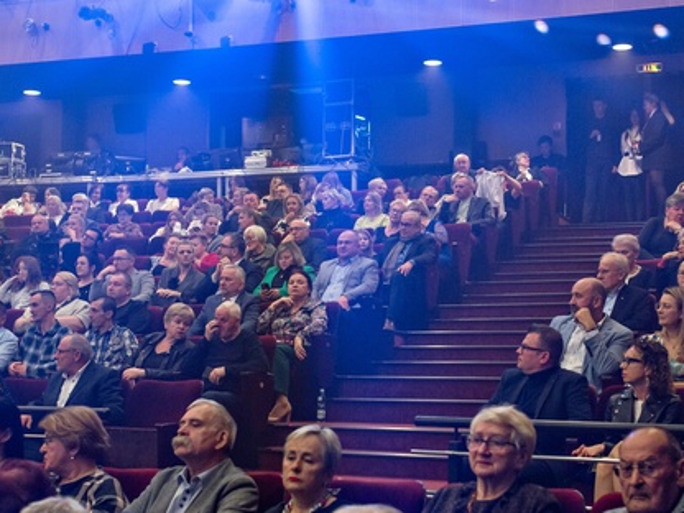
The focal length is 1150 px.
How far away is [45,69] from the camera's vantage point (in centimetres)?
1270

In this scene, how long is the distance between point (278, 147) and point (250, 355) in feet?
24.0

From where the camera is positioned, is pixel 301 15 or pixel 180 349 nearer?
pixel 180 349

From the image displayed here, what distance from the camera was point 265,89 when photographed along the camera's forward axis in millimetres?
13786

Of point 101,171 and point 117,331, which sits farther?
point 101,171

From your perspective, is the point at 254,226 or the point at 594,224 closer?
the point at 254,226

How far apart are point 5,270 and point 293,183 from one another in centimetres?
368

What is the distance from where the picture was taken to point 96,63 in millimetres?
12372

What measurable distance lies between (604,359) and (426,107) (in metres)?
8.77

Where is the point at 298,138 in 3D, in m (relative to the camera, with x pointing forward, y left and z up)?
(13.38, 0.51, 1.36)

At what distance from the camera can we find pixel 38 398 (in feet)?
17.0

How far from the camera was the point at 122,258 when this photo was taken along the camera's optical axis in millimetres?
6387

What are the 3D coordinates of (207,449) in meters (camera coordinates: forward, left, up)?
(3.34, 0.39, -0.57)

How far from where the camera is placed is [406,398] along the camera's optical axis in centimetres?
558

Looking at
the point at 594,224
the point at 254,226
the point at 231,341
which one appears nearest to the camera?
the point at 231,341

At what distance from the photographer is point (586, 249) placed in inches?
311

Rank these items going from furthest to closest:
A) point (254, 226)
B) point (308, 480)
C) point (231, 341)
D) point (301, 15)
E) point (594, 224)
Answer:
point (301, 15) > point (594, 224) > point (254, 226) > point (231, 341) > point (308, 480)

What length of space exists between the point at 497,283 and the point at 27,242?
3.47 m

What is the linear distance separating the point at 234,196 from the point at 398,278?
269 cm

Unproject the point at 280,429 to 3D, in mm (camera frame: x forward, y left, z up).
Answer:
(5106, 276, -777)

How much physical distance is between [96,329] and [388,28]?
6052mm

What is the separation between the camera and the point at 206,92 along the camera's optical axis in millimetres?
14133

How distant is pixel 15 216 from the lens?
34.0ft
